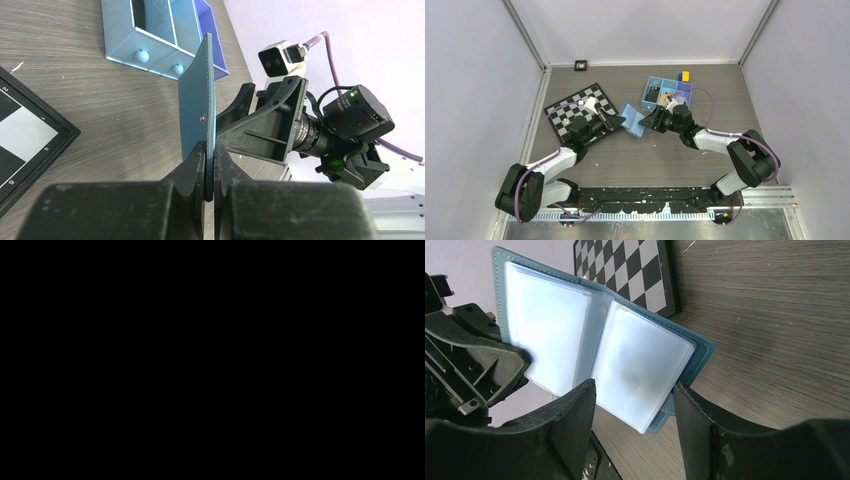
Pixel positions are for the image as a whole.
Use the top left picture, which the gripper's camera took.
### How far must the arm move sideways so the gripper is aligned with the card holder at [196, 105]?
0.7 cm left

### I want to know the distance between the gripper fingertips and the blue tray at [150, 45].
20.4 cm

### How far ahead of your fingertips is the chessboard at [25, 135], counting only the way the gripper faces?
2.7 cm

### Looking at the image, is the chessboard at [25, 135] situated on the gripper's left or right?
left

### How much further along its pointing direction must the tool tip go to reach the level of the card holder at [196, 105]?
2.0 cm

